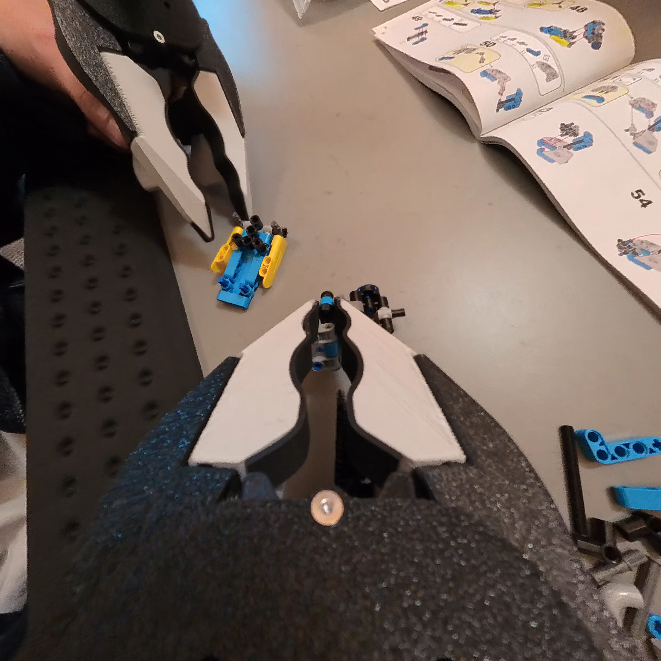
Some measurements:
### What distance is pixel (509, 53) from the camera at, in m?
0.21 metres

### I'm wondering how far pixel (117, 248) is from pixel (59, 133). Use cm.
11 centimetres

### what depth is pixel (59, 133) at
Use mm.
223 millimetres

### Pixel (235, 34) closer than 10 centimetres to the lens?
no

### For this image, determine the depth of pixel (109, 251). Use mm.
207 millimetres

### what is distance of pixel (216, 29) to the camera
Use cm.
33 centimetres

